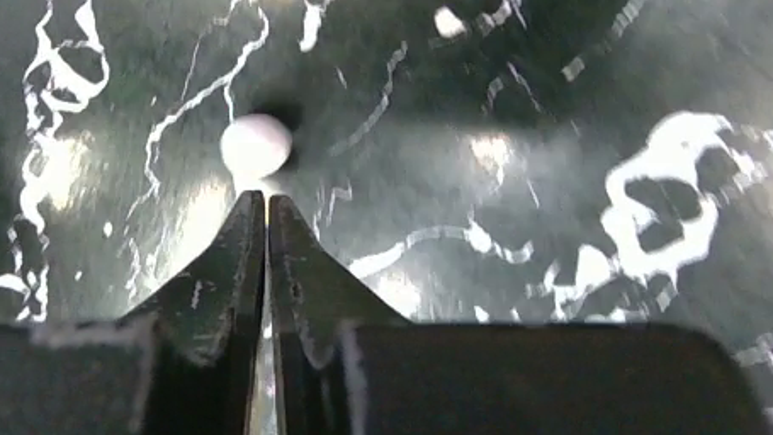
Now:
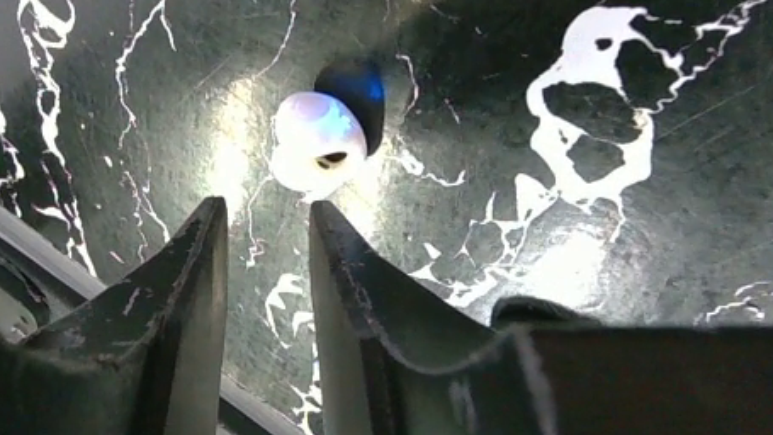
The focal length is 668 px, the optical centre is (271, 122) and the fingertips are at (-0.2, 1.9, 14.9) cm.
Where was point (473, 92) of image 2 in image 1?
[557, 178]
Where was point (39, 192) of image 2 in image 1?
out of view
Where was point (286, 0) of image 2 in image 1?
[380, 85]
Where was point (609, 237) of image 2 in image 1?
[660, 307]
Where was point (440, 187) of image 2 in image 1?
[505, 259]
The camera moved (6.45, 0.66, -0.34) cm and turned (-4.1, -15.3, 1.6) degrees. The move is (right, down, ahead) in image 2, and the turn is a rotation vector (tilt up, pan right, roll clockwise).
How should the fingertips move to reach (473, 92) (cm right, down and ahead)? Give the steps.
In image 1: (557, 178)
Lens distortion: small
With the camera's turn undone = (557, 178) rotated by (4.1, 15.3, -1.6) degrees = (802, 123)
Parallax in x = 802 − 473 = 329 px
Pixels from centre = 802 − 271 = 531 px
Depth = (focal length × move right − pixels from centre × move ahead) ÷ parallax = (668 × 6.45 − 531 × (-0.34)) ÷ 329 = (4308.6 − (-180.54)) ÷ 329 = 4489.14 ÷ 329 = 13.6 cm
Right of the camera = (x − centre x) × depth ÷ focal length = (473 − 271) × 13.6 ÷ 668 = 4.1 cm
Down from the camera = (y − centre y) × depth ÷ focal length = (92 − 122) × 13.6 ÷ 668 = -0.6 cm
Offset = (right, down, depth) − fingertips = (4.1, -0.6, 13.6) − (-0.2, 1.9, 14.9) = (4.3, -2.5, -1.3) cm
Between the fingers? no
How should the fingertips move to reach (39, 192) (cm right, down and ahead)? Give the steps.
In image 1: out of view, so can't triangulate
Estimated depth ≈ 28.2 cm
Right of the camera = (x − centre x) × depth ÷ focal length = (39 − 271) × 28.2 ÷ 668 = -9.8 cm
Down from the camera = (y − centre y) × depth ÷ focal length = (192 − 122) × 28.2 ÷ 668 = 3.0 cm
Offset = (right, down, depth) − fingertips = (-9.8, 3.0, 28.2) − (-0.2, 1.9, 14.9) = (-9.6, 1.1, 13.3) cm
Between the fingers? no
